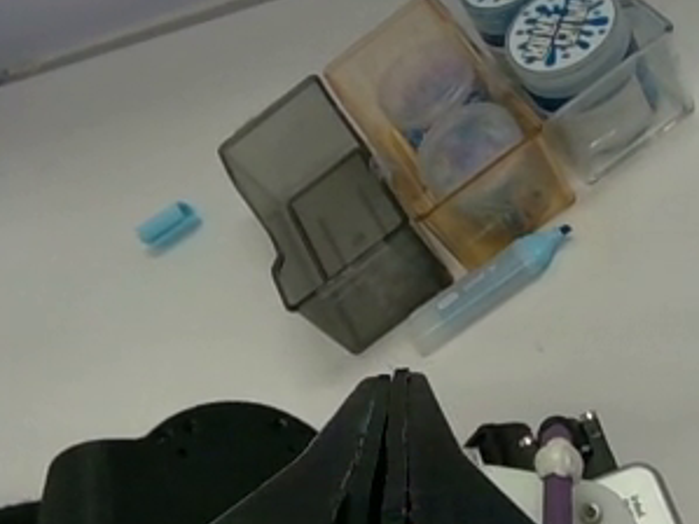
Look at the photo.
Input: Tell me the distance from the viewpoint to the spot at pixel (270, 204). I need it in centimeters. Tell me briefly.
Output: I'd estimate 60.4 cm.
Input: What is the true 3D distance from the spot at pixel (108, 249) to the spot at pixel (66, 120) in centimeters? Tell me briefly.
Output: Just about 20.3 cm.
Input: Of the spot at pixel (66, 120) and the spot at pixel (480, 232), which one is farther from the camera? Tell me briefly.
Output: My answer is the spot at pixel (66, 120).
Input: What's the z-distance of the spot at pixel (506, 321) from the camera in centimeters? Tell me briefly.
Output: Somewhere near 48.6 cm.
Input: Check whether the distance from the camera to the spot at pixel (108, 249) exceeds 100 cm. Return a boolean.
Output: False
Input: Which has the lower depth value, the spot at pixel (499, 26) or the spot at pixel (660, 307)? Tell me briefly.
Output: The spot at pixel (660, 307) is in front.
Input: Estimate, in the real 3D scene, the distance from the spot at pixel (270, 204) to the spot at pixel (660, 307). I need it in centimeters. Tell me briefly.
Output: Close to 26.7 cm.
